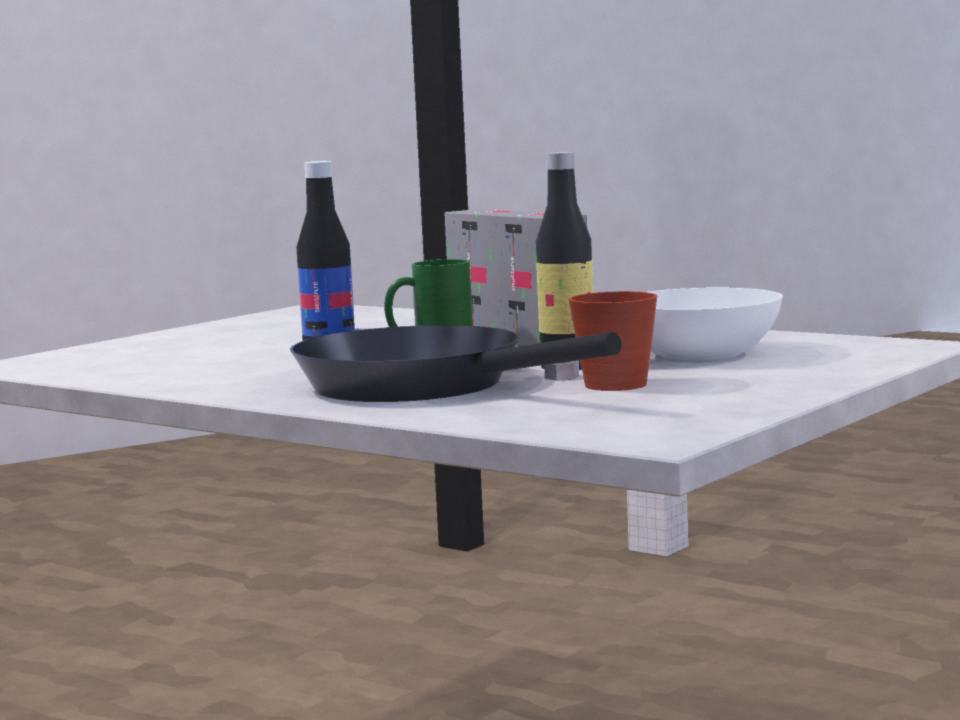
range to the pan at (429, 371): 1.57 m.
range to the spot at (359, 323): 2.16 m.
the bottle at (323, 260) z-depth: 1.76 m.
